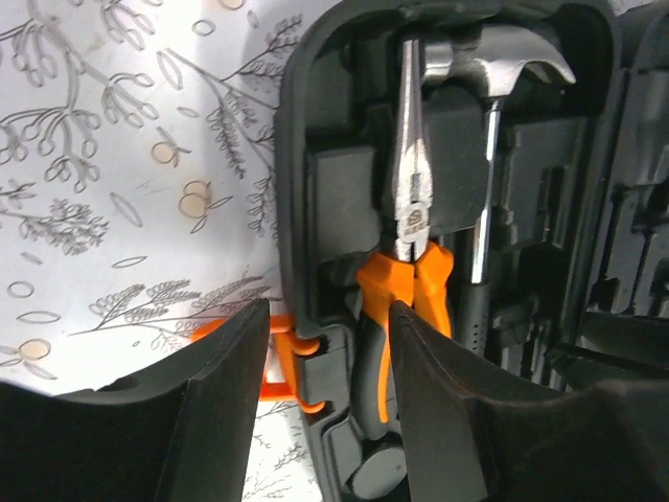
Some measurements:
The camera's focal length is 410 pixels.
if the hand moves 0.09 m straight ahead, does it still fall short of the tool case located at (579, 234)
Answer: No.
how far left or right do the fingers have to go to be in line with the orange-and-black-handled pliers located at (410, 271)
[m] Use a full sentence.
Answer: The horizontal offset in the image from the tool tip to the orange-and-black-handled pliers located at (410, 271) is 0.031 m to the right.
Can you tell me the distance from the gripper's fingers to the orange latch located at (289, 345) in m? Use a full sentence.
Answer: From the end effector fingertips to the orange latch located at (289, 345) it is 0.020 m.
